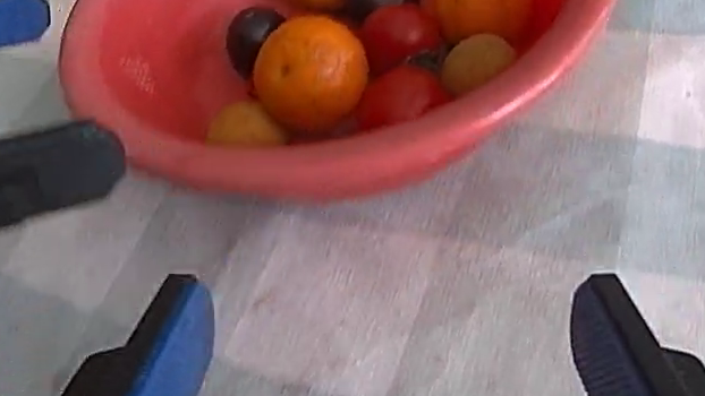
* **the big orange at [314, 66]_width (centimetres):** 4
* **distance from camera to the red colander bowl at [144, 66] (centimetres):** 25
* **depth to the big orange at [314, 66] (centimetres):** 22
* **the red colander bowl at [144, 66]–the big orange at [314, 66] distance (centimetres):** 8
